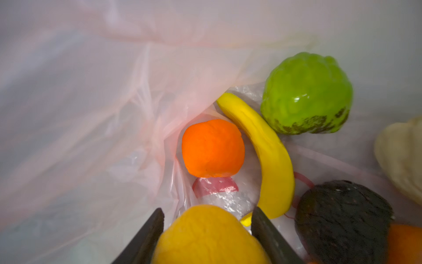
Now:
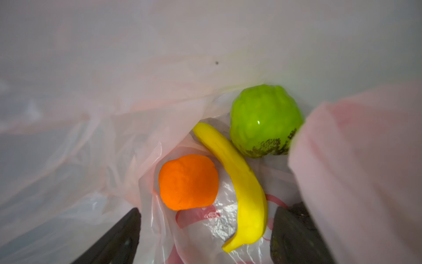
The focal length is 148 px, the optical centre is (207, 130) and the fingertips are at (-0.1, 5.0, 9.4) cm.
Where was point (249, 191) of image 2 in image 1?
[278, 164]
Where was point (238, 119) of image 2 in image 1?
[279, 91]
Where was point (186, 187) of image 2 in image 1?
[216, 149]
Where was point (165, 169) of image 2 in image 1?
[192, 131]
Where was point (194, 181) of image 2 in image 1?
[225, 144]
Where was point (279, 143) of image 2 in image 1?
[324, 121]
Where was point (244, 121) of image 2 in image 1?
[288, 94]
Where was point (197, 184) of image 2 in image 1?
[228, 148]
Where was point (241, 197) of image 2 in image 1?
[268, 170]
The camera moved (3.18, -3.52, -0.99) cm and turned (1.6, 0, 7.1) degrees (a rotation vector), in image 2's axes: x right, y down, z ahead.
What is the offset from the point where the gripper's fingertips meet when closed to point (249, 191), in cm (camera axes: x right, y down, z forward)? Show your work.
Same point in image 1: (278, 164)
Lens distortion: small
Corrected for the turn = (278, 164) rotated by (-1.6, 0, -7.1) degrees = (282, 159)
Shift in x = 282 - 249 = 33 px
Pixels from centre = 282 - 207 = 75 px
Depth = (focal length · move right - pixels from centre · move ahead) / shift = (148 · 3.18 - 75 · (-0.99)) / 33 = (470.64 - (-74.25)) / 33 = 544.89 / 33 = 16.5 cm
Right of the camera ≈ 4.7 cm
Down from the camera ≈ 6.3 cm
From the fingertips = (right, down, depth) - fingertips = (4.7, 6.3, 16.5) - (-0.1, 5.0, 9.4) = (4.8, 1.3, 7.1) cm
Between the fingers? no
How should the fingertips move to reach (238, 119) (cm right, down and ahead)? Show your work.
Same point in image 1: (279, 91)
Lens distortion: small
Corrected for the turn = (279, 91) rotated by (-1.6, 0, -7.1) degrees = (273, 87)
Shift in x = 273 - 238 = 35 px
Pixels from centre = 273 - 207 = 66 px
Depth = (focal length · move right - pixels from centre · move ahead) / shift = (148 · 3.18 - 66 · (-0.99)) / 35 = (470.64 - (-65.34)) / 35 = 535.98 / 35 = 15.3 cm
Right of the camera = (x - centre x) · depth / focal length = (238 - 207) · 15.3 / 148 = 3.2 cm
Down from the camera = (y - centre y) · depth / focal length = (119 - 130) · 15.3 / 148 = -1.1 cm
From the fingertips = (right, down, depth) - fingertips = (3.2, -1.1, 15.3) - (-0.1, 5.0, 9.4) = (3.3, -6.1, 5.9) cm
Between the fingers? no
